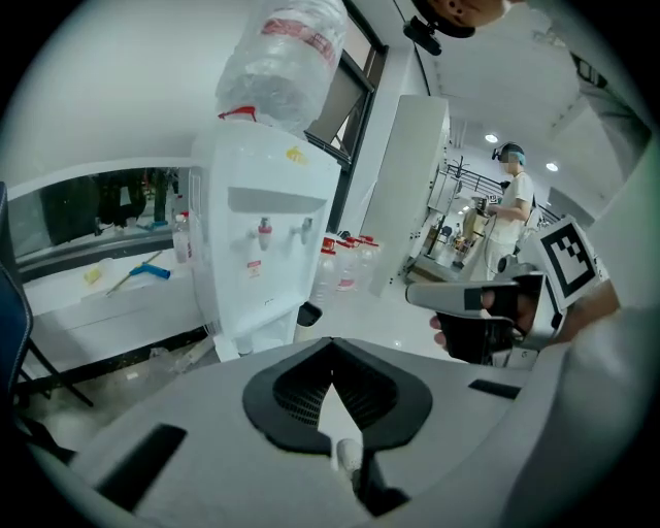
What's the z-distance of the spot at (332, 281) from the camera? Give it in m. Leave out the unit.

0.87

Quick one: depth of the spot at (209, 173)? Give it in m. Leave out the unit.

0.17

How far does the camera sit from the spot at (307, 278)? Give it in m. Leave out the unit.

0.49

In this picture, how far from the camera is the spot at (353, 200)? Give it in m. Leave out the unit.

1.43

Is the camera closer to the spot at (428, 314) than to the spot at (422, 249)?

Yes

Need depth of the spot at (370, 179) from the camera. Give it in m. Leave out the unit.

1.30

